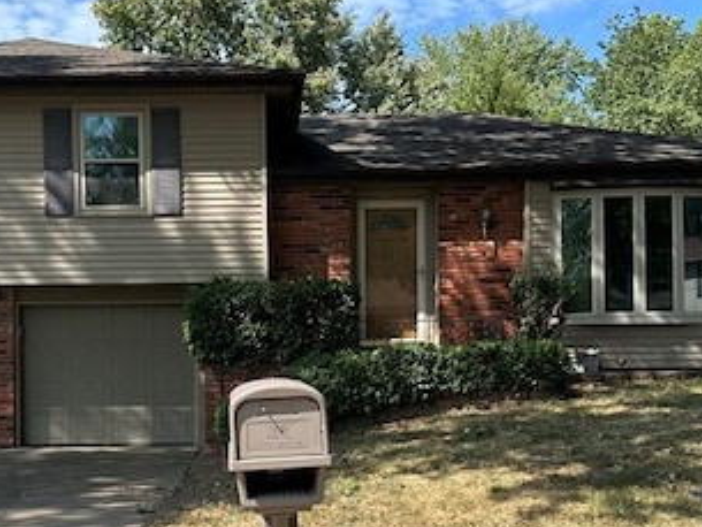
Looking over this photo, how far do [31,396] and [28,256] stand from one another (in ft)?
6.52

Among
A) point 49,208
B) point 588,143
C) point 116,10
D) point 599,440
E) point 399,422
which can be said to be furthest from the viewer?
point 116,10

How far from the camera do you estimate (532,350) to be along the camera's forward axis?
1141cm

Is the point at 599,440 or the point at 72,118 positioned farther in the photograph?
the point at 72,118

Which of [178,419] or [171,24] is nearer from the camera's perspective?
[178,419]

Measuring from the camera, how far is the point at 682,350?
13878 mm

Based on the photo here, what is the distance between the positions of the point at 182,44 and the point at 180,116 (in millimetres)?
21867

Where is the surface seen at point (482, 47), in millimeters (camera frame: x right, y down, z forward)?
(5531, -9260, 43609)

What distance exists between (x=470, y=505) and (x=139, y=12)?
29897 millimetres

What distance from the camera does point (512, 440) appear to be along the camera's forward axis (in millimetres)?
8734

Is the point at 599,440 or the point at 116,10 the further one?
the point at 116,10

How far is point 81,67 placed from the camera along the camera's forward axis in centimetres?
1304

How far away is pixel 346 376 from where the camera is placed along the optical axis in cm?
1064

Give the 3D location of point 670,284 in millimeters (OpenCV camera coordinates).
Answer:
(4380, 315, 13997)

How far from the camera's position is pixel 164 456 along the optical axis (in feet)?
38.8

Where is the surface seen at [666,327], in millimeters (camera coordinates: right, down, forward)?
(4295, 912, 13863)

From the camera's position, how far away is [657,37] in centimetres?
4058

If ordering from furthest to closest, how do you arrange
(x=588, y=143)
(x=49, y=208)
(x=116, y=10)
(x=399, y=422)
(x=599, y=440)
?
1. (x=116, y=10)
2. (x=588, y=143)
3. (x=49, y=208)
4. (x=399, y=422)
5. (x=599, y=440)

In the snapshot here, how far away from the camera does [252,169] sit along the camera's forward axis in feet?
43.1

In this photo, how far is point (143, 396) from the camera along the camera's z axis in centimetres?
1323

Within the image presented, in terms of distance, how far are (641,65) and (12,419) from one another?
1315 inches

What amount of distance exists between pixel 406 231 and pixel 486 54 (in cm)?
3006

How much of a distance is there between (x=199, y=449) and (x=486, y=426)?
4424 millimetres
